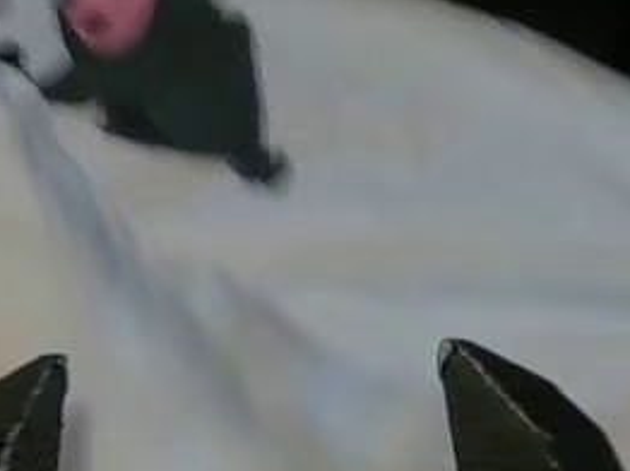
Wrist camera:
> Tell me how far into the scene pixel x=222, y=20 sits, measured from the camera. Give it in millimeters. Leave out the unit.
366
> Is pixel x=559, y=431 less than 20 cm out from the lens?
Yes.
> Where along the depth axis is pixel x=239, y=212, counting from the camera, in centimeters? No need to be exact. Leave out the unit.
31
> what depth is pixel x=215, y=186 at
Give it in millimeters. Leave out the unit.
322
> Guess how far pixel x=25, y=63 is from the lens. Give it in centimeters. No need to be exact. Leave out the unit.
38
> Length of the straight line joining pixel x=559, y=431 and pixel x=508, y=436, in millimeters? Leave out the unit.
6
